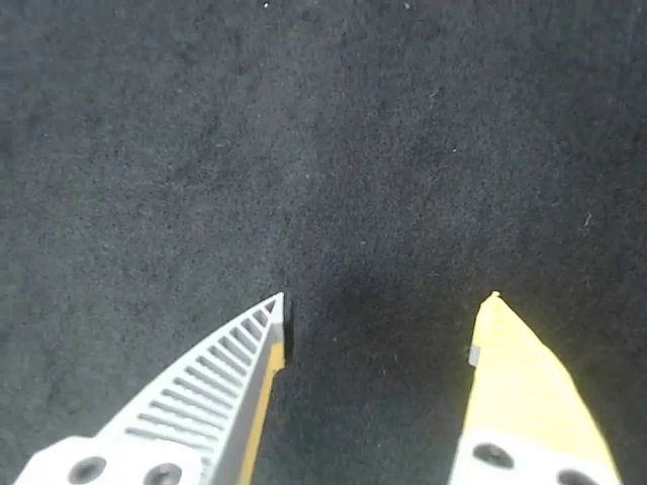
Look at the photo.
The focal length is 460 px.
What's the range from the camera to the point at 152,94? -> About 15.3 cm.
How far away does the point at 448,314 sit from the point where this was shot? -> About 14.5 cm.
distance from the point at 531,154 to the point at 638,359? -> About 7.1 cm.
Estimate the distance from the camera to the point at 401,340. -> About 14.6 cm.
